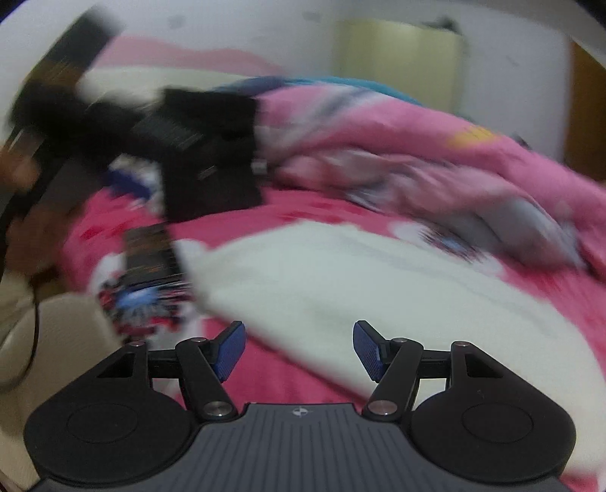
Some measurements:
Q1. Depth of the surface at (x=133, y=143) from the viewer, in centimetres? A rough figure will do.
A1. 13

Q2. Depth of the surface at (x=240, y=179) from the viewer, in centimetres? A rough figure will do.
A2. 54

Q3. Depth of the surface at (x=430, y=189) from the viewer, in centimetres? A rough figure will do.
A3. 54

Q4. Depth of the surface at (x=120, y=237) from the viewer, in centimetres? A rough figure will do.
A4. 36

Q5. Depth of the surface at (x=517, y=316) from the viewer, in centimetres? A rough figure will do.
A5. 24

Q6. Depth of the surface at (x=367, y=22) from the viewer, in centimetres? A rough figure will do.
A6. 170

